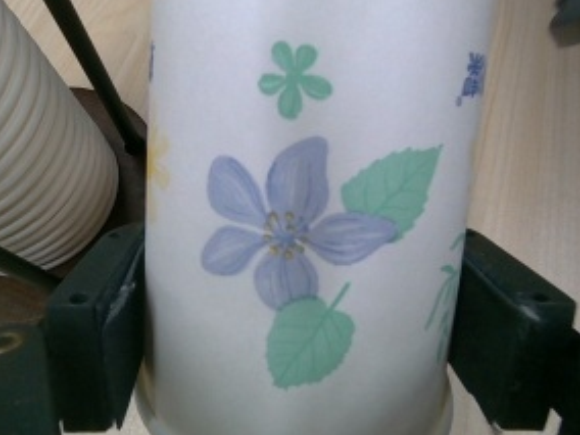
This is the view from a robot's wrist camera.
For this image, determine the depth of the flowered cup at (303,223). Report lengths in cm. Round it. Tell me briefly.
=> Seen from the camera, the flowered cup at (303,223) lies at a depth of 5 cm.
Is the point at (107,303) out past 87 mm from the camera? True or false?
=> false
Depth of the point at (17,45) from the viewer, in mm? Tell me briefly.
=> From the viewpoint of this photo, the point at (17,45) is 111 mm away.
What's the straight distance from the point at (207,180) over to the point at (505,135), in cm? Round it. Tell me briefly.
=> The straight-line distance between the point at (207,180) and the point at (505,135) is 18 cm.
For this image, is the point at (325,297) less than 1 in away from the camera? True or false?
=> false
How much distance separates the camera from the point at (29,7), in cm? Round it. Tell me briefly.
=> The point at (29,7) is at a depth of 23 cm.
